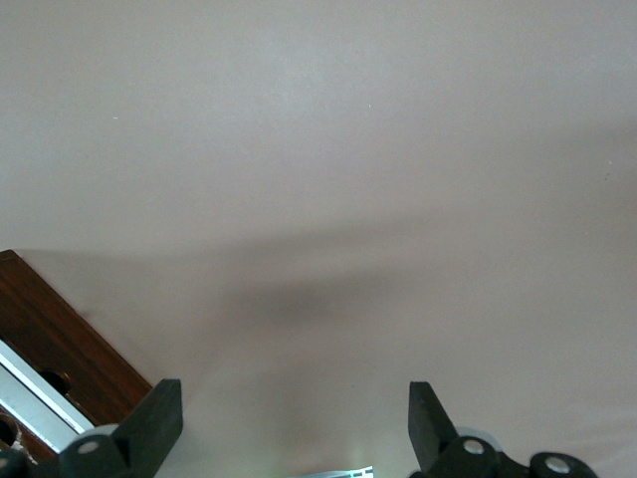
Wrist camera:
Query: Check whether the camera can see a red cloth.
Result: No
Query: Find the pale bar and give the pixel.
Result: [35, 397]
